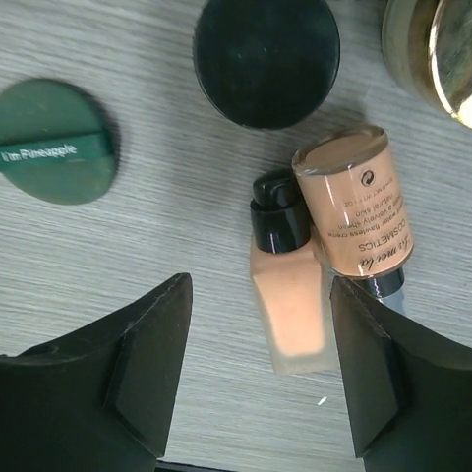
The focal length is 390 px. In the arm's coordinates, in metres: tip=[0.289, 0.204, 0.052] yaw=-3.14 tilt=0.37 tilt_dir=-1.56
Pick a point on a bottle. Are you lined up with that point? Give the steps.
Bottle: pixel (290, 279)
Where the gripper would land: (260, 268)
Offset right in the image ≈ 0.012 m
Offset up in the image ≈ -0.005 m
Image right, in the arm's axes = (cos(yaw), sin(yaw)) = (cos(-3.14), sin(-3.14)) = (-1.000, -0.002)
Image up, in the arm's axes = (-sin(yaw), cos(yaw)) = (0.002, -1.000)
Move = offset right × image right + offset up × image up = 0.012 × (-1.000, -0.002) + (-0.005) × (0.002, -1.000) = (-0.012, 0.005) m
Target = tip + move = (0.289, 0.204) + (-0.012, 0.005) = (0.277, 0.209) m
Length of the move = √((-0.012)² + 0.005²) = 0.013 m
Lined up (within 0.02 m)? 0.013 < 0.02, so yes
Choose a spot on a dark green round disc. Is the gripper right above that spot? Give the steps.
Dark green round disc: pixel (50, 142)
Where the gripper would land: (260, 268)
Offset right in the image ≈ -0.081 m
Offset up in the image ≈ 0.047 m
Image right, in the arm's axes = (cos(yaw), sin(yaw)) = (cos(-3.14), sin(-3.14)) = (-1.000, -0.002)
Image up, in the arm's axes = (-sin(yaw), cos(yaw)) = (0.002, -1.000)
Move = offset right × image right + offset up × image up = -0.081 × (-1.000, -0.002) + 0.047 × (0.002, -1.000) = (0.081, -0.047) m
Target = tip + move = (0.289, 0.204) + (0.081, -0.047) = (0.370, 0.157) m
Length of the move = √(0.081² + (-0.047)²) = 0.094 m
Lined up (within 0.02 m)? 0.094 ≥ 0.02, so no
